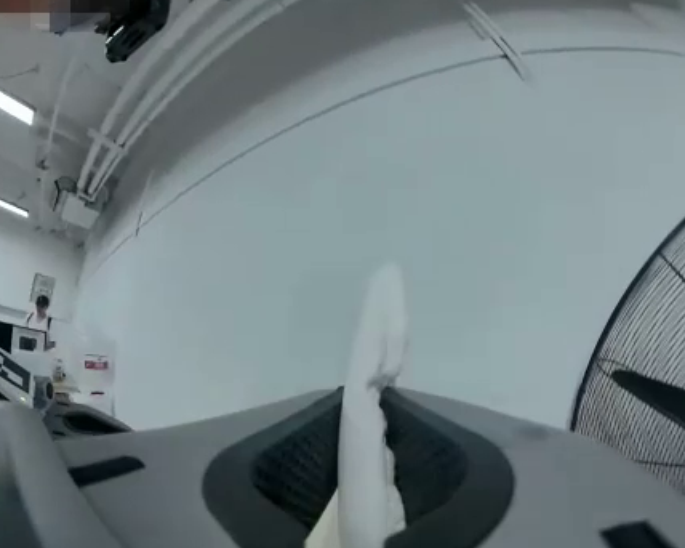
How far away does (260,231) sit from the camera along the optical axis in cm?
82.8

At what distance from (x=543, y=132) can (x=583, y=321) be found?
474mm

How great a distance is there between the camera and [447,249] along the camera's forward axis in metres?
0.509

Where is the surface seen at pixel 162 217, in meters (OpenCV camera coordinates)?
(-1.195, -0.371, 1.400)

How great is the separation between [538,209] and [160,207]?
203.1 cm

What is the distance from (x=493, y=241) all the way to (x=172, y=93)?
1878 mm

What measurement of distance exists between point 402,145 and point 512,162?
1.006 ft

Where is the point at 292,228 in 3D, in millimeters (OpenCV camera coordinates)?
(-160, -144, 753)

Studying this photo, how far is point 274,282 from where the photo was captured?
2.399 feet

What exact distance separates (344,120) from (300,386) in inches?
34.15

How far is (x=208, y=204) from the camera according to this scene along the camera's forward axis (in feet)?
3.548

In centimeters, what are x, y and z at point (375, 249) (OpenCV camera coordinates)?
(8.2, -6.2, 59.7)

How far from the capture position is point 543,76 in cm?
46.1

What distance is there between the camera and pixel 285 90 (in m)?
1.077

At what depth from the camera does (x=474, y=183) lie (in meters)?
0.509

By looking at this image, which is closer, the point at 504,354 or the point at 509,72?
the point at 504,354

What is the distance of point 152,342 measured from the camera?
3.500 ft

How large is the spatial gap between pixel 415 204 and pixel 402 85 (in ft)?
1.648

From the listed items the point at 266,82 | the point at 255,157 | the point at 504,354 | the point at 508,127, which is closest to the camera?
the point at 504,354

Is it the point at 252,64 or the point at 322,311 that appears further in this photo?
the point at 252,64

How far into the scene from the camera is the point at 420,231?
0.550m

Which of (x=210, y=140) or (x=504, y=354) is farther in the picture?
(x=210, y=140)

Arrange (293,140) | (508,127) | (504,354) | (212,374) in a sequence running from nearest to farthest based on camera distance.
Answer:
(504,354), (508,127), (212,374), (293,140)
